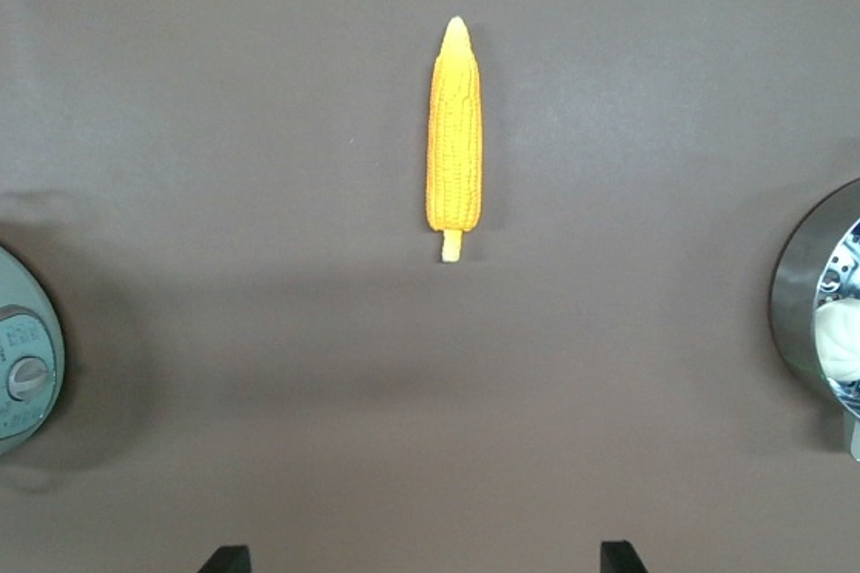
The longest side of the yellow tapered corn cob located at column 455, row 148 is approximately 0.208 metres.
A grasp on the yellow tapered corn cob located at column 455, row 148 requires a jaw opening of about 0.046 metres.
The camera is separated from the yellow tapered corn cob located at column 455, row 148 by 0.512 metres.
